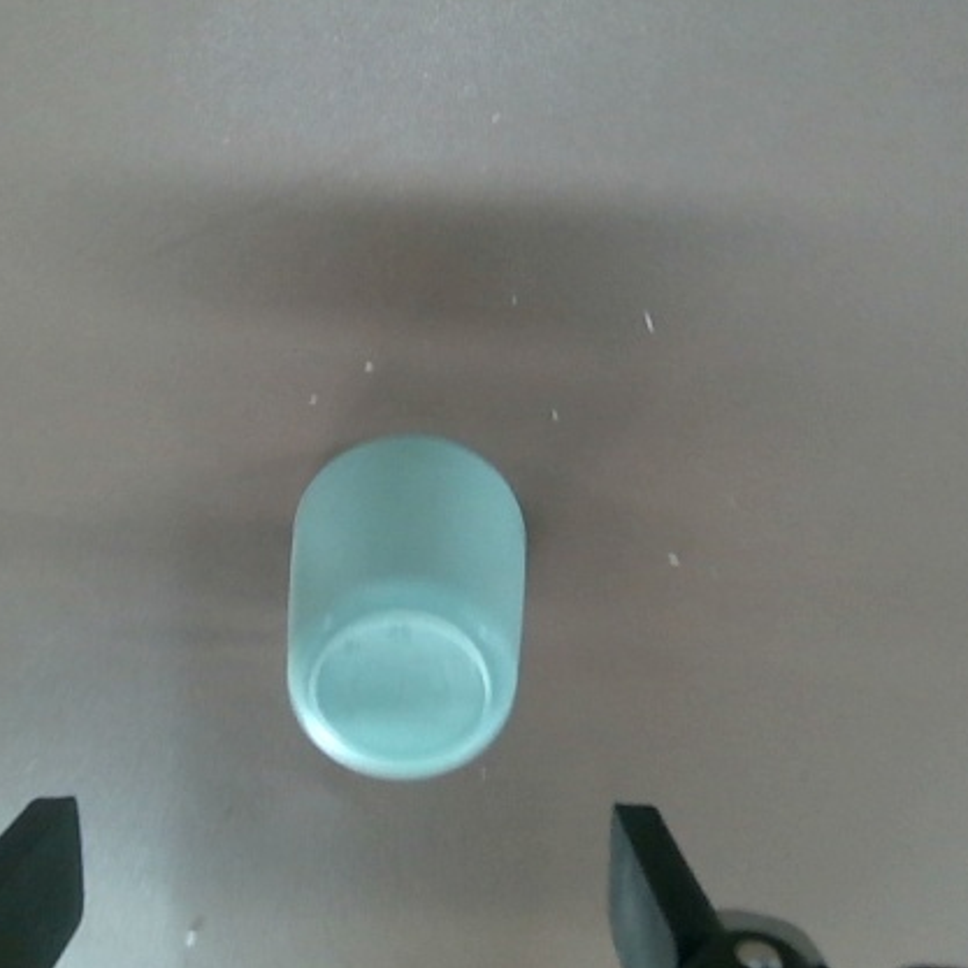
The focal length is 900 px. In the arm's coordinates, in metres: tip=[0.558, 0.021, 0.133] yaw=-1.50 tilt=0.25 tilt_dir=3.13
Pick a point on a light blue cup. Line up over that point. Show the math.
Light blue cup: at (412, 535)
Spot straight below the gripper: (371, 665)
Error right in the picture ~ 0.010 m
Error up in the picture ~ 0.022 m
Picture right, in the arm's axes = (cos(yaw), sin(yaw)) = (cos(-1.50), sin(-1.50)) = (0.071, -0.997)
Picture up, in the arm's axes = (-sin(yaw), cos(yaw)) = (0.997, 0.071)
Move = error right * picture right + error up * picture up = 0.010 * (0.071, -0.997) + 0.022 * (0.997, 0.071) = (0.023, -0.008) m
Goal = tip + move = (0.558, 0.021) + (0.023, -0.008) = (0.581, 0.013) m
Distance to move = sqrt(0.023**2 + (-0.008)**2) = 0.024 m
Lined up before moving (within 0.02 m)? 0.024 >= 0.02, so no
